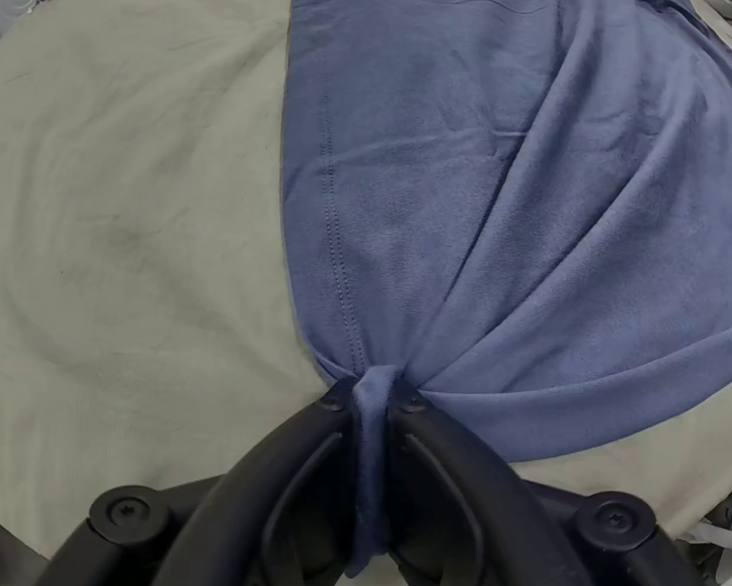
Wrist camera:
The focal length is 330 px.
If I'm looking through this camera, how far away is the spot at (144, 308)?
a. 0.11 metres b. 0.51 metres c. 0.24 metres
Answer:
a
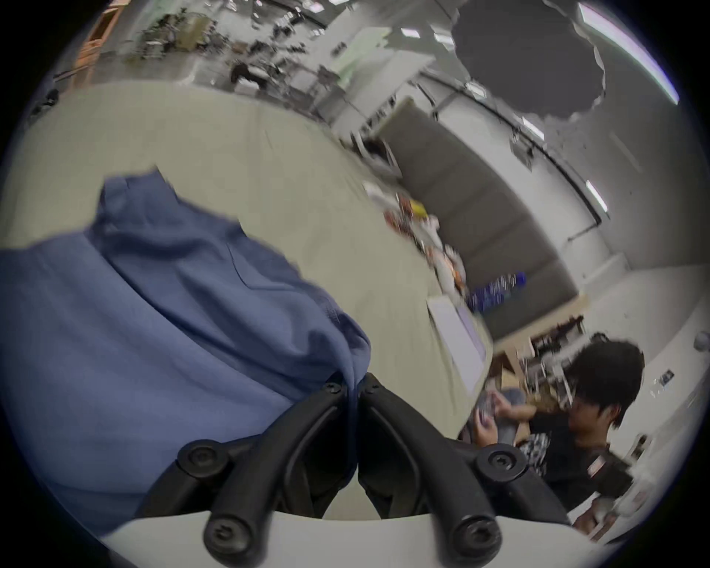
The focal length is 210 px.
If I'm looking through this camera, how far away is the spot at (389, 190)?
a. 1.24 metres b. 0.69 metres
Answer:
b
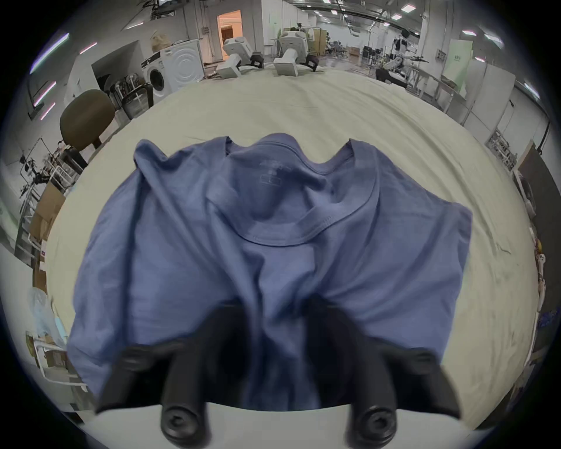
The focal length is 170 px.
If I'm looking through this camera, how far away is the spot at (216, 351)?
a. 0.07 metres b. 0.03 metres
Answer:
a
